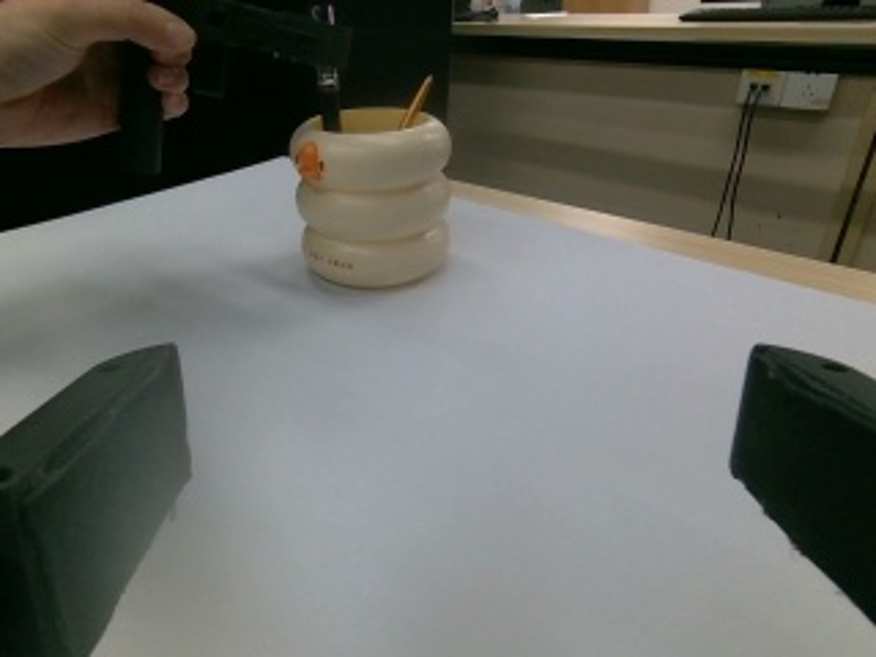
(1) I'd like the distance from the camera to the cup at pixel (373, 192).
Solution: I'd say 35.3 centimetres.
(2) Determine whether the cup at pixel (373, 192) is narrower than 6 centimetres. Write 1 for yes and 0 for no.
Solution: 0
